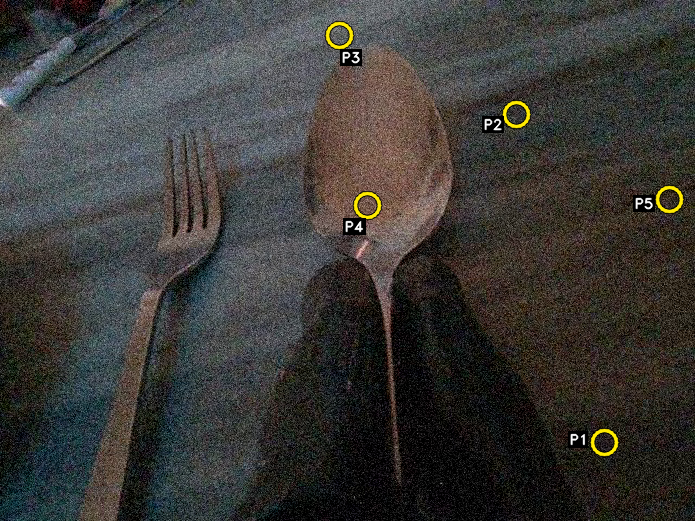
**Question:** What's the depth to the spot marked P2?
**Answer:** about 13.1cm

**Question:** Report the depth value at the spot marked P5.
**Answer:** about 10.0cm

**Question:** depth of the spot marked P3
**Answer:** about 21.5cm

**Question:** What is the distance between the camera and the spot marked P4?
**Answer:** about 12.3cm

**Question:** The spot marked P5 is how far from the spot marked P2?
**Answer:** about 4.9cm

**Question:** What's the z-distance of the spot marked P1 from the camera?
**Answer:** about 7.4cm

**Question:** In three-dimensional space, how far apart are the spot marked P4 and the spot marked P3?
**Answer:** about 13.2cm

